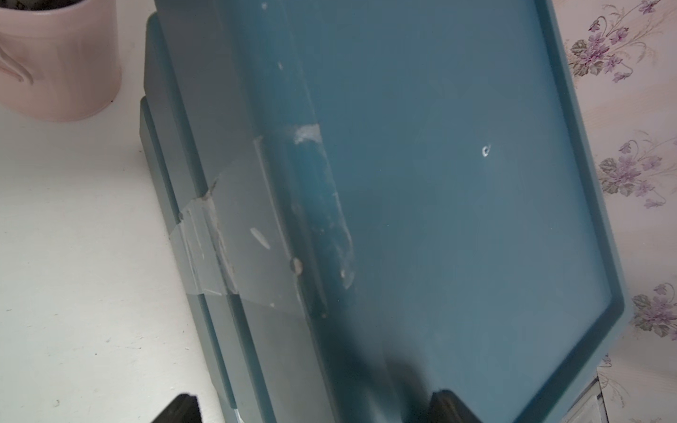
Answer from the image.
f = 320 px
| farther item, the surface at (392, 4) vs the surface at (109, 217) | the surface at (109, 217) |
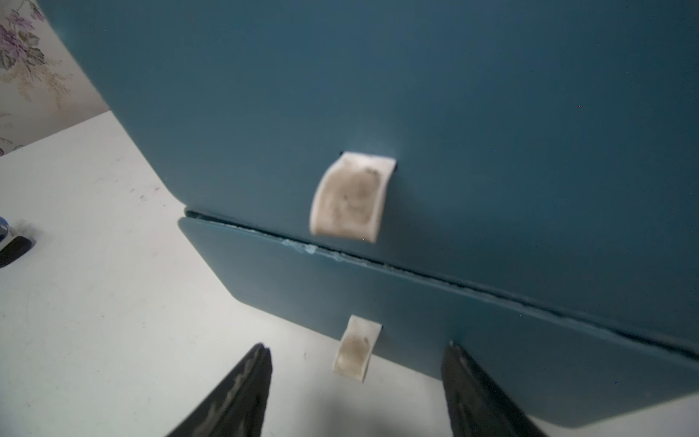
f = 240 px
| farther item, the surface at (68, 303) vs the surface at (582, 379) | the surface at (68, 303) |
